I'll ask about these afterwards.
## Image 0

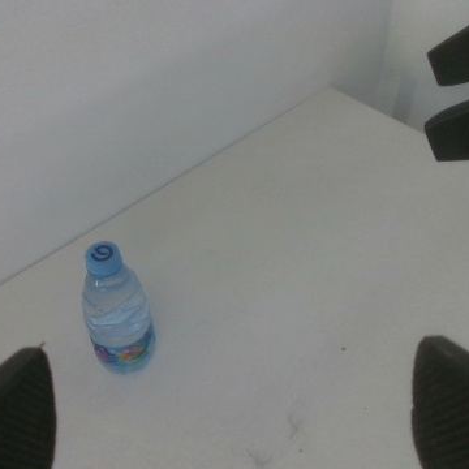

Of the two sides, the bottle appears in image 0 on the left.
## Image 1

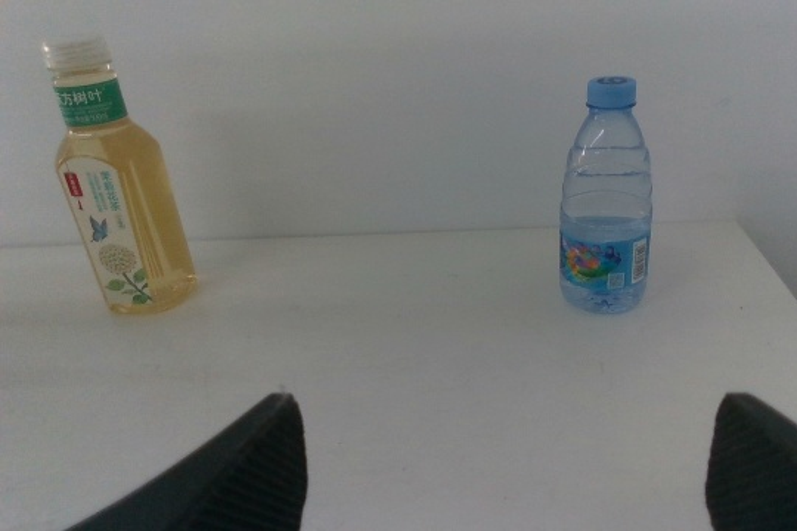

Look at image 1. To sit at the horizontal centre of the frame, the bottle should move right.
